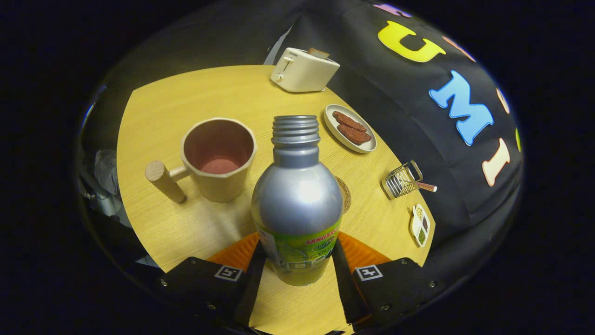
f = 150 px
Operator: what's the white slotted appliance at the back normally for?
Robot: It's a toaster, used for toasting bread.
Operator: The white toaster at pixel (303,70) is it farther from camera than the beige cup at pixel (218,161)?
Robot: Yes.
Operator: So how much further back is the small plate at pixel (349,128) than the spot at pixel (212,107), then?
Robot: 12.3 cm.
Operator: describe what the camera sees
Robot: A gripper is at a silver bottle with a green label, with a toaster, a pot with a wooden handle, a plate of brown food and a few small items around it.
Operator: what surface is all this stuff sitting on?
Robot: It's all on a light wooden table.
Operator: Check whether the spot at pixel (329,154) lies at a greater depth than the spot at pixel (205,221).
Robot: Yes.
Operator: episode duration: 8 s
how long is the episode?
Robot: The episode is 8 s long.
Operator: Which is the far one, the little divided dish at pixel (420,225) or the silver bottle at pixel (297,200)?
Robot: The little divided dish.
